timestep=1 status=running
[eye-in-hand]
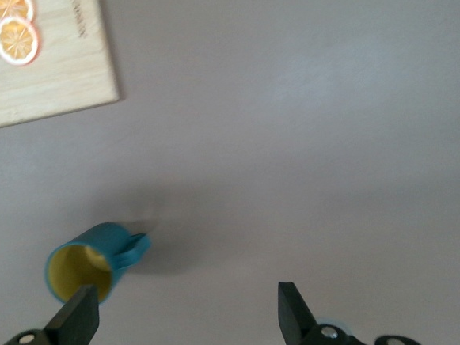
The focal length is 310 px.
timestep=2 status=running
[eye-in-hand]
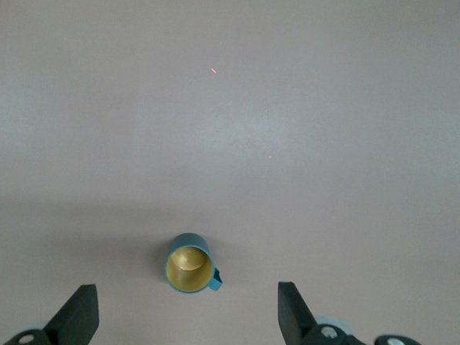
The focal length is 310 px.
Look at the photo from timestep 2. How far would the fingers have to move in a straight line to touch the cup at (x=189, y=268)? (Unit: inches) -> 17.4
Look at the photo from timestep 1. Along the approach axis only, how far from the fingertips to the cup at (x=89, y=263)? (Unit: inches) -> 9.7
